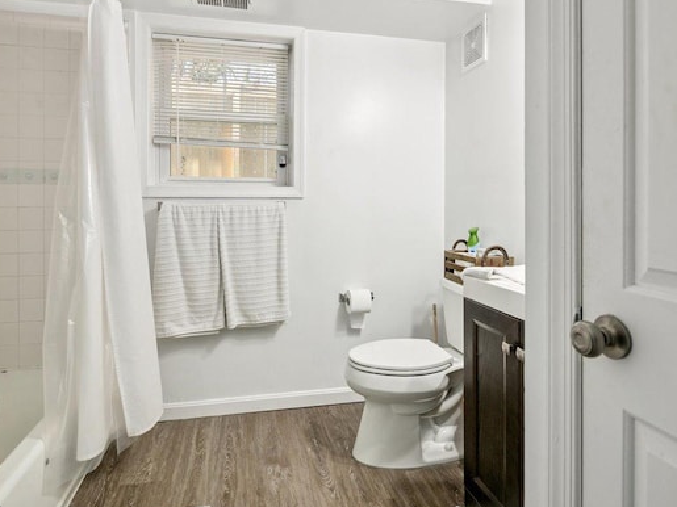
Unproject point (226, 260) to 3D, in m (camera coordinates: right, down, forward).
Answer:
(-0.57, 0.04, 2.31)

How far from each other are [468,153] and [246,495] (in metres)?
1.91

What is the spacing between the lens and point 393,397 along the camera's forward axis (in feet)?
5.80

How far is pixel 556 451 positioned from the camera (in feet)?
2.43

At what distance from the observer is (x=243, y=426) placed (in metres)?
2.26

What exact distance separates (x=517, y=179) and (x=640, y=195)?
1.48m

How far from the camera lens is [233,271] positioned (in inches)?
92.4

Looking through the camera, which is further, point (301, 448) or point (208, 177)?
point (208, 177)

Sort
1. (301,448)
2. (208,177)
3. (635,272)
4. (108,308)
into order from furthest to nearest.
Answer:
(208,177) → (301,448) → (108,308) → (635,272)

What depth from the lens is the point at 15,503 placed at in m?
1.25

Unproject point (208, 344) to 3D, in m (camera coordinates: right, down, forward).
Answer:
(-0.69, 0.49, 2.39)

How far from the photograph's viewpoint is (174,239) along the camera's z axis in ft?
7.31

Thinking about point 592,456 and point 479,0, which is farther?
point 479,0

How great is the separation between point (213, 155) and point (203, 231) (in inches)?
18.5

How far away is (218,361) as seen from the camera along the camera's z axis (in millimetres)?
2399

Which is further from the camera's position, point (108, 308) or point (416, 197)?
point (416, 197)

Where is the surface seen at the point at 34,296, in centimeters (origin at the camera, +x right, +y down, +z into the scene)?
(-149, 21, 218)

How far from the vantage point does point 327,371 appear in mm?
2561

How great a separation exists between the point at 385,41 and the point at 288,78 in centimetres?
59

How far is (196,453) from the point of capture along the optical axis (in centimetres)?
197

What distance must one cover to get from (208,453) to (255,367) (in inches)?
22.1

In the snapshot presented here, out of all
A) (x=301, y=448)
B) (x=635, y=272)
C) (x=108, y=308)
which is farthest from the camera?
(x=301, y=448)

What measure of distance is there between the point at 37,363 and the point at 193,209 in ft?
3.49
